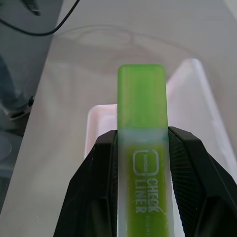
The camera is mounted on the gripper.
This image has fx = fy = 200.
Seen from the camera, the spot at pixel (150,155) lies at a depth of nine centimetres.
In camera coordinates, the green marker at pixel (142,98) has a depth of ten centimetres.
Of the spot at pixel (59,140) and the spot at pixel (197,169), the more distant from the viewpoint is the spot at pixel (59,140).
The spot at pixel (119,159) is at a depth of nine centimetres.
